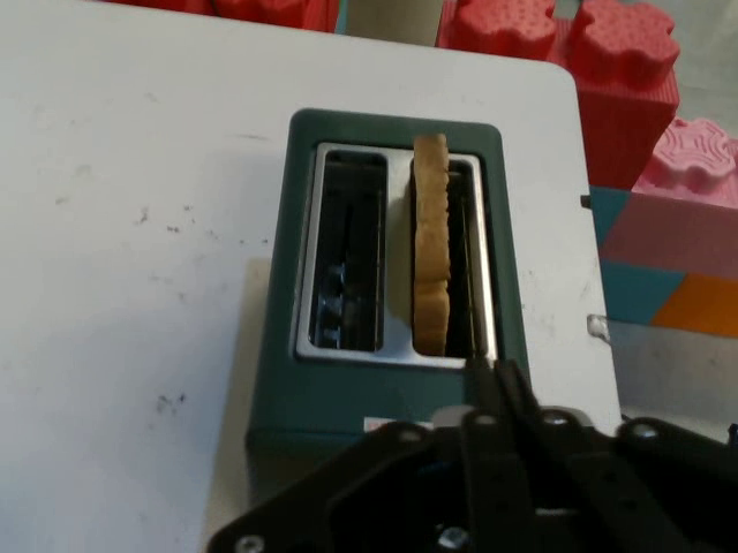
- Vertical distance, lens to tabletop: 17 inches.
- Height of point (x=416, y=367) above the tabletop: 6 inches.
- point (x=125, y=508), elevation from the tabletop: 0 inches.
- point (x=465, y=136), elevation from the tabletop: 6 inches.
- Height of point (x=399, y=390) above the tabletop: 6 inches.
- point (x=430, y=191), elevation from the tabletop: 8 inches.
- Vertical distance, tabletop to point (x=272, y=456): 6 inches.
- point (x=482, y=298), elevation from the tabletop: 6 inches.
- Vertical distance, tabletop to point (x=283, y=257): 6 inches.
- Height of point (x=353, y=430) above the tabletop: 6 inches.
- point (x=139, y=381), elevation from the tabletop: 0 inches.
